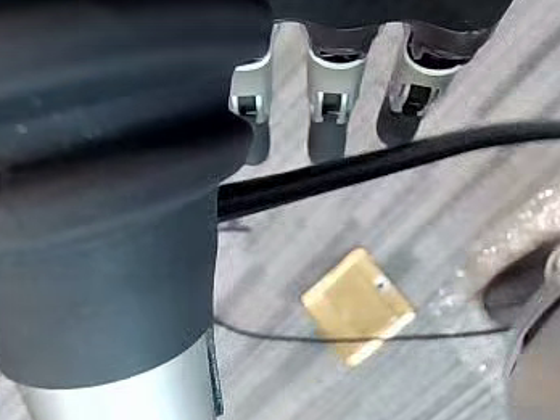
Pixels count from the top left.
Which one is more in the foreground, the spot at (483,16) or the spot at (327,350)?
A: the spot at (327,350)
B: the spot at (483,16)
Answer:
B
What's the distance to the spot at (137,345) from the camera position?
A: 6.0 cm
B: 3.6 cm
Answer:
A
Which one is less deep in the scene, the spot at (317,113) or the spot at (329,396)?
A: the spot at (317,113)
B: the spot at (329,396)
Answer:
A
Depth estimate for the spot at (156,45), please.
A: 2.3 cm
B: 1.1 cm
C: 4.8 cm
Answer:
C
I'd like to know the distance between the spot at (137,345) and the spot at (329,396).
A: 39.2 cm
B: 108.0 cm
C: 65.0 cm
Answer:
C
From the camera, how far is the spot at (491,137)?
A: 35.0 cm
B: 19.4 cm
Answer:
B
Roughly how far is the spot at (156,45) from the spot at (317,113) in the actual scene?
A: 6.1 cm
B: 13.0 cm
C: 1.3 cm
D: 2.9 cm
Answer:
B
